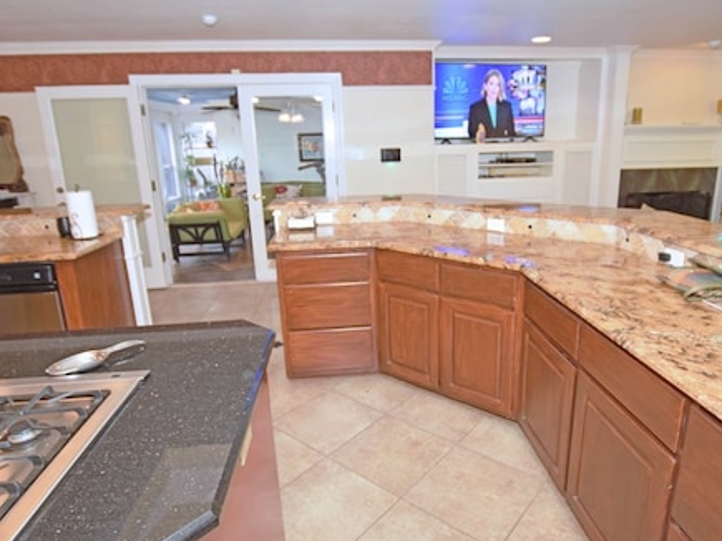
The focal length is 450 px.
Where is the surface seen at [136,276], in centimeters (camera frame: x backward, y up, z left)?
(-336, -3, 158)

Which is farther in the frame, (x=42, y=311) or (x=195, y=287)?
(x=195, y=287)

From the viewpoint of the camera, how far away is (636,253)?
2.06 m

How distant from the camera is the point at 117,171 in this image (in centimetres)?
473

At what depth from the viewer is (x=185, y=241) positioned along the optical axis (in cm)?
615

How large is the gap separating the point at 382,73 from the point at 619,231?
3.19 meters

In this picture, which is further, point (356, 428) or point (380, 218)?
point (380, 218)

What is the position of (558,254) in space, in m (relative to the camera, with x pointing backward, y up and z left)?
(-2.11, 0.08, -0.96)

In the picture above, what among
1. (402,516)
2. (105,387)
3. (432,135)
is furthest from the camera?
(432,135)

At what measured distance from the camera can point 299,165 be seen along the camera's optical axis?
5040mm

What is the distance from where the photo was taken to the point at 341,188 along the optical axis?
4.84 meters

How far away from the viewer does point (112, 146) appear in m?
4.66

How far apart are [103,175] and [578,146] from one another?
5198 mm

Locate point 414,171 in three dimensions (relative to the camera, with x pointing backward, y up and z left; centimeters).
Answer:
(-487, 109, -60)

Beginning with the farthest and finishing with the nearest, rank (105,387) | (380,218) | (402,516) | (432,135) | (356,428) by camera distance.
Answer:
1. (432,135)
2. (380,218)
3. (356,428)
4. (402,516)
5. (105,387)

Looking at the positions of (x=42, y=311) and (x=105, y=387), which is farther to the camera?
(x=42, y=311)

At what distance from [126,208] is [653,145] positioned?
5.57 m

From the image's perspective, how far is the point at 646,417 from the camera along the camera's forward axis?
1179mm

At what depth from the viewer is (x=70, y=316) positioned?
266cm

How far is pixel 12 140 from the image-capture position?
4.59m

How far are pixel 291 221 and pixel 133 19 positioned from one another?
2.16m

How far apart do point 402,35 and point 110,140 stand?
120 inches

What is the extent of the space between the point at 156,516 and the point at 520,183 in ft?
16.9
